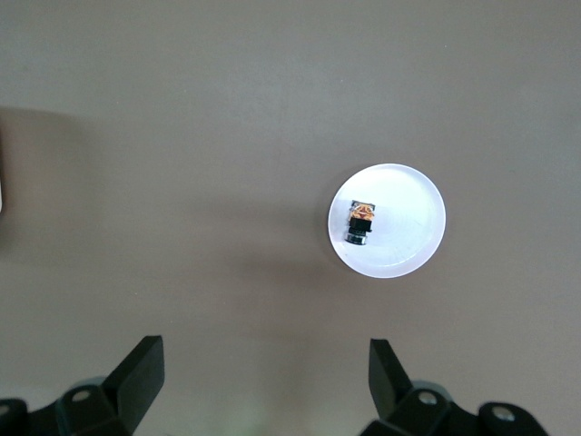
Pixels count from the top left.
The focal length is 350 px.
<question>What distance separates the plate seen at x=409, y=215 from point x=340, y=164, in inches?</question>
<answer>5 in.</answer>
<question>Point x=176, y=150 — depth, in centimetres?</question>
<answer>56 cm.</answer>
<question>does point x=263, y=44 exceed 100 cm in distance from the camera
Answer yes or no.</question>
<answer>No.</answer>
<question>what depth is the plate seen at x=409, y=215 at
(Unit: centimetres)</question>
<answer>56 cm.</answer>
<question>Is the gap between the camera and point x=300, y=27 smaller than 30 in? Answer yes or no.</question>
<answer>Yes.</answer>
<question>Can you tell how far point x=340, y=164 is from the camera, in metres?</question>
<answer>0.56 m.</answer>
